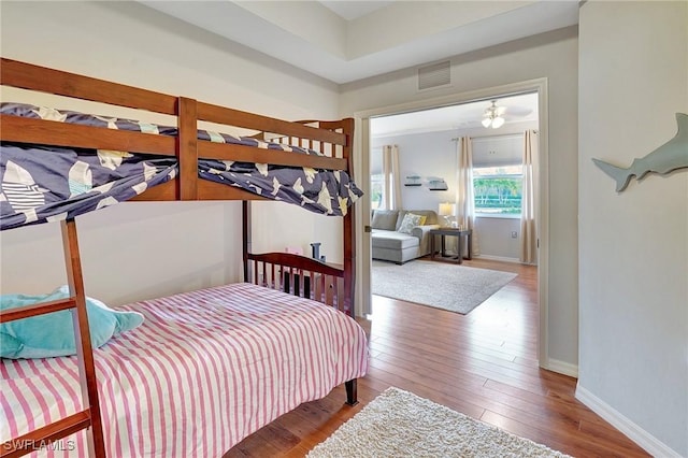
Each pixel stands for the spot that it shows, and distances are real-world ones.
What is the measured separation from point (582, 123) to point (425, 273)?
363 centimetres

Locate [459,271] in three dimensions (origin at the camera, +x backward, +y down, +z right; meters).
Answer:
(-5.62, 0.69, 1.87)

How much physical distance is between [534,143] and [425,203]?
89.4 inches

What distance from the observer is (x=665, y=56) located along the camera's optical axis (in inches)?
64.9

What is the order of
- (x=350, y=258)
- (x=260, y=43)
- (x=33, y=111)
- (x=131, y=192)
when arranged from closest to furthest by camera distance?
(x=33, y=111)
(x=131, y=192)
(x=350, y=258)
(x=260, y=43)

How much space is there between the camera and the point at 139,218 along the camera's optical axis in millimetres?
2232

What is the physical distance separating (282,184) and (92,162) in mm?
794

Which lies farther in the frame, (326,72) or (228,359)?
(326,72)

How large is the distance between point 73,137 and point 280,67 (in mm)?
2301

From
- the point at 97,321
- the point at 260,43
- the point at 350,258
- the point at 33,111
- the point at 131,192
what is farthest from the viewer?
the point at 260,43

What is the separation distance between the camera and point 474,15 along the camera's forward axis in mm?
2334

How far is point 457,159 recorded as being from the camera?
6.78 m

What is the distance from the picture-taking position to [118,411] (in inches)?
47.3

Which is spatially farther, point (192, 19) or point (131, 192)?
point (192, 19)

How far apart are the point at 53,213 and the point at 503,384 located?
260 centimetres

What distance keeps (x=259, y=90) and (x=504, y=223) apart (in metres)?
5.27

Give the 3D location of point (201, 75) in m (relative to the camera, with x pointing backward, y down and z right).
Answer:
(-2.51, -1.11, -1.03)

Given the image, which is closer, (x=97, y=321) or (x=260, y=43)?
(x=97, y=321)

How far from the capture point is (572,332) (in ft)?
8.07

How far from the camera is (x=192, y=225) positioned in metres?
2.54

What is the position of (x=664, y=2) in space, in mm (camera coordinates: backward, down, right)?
(-1655, -1080, 1531)

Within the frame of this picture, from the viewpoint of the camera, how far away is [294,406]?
1768 mm

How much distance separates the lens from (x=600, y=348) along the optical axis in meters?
2.03
